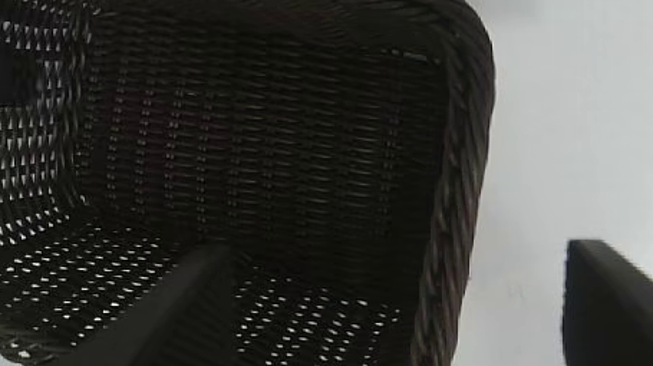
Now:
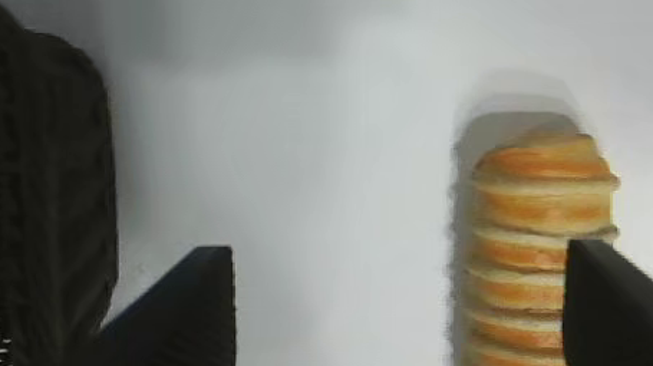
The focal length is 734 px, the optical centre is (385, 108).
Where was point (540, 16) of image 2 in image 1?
out of view
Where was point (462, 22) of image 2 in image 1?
out of view
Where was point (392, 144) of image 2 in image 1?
out of view
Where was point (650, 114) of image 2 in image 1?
out of view
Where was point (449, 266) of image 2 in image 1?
out of view
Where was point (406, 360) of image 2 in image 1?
out of view
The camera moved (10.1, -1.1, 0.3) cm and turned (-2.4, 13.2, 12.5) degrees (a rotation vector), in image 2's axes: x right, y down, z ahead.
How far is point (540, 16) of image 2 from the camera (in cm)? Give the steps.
Same point in image 1: out of view, so can't triangulate
Estimated depth: about 34.9 cm
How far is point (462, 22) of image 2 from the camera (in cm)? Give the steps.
Same point in image 1: out of view, so can't triangulate
Estimated depth: about 35.3 cm
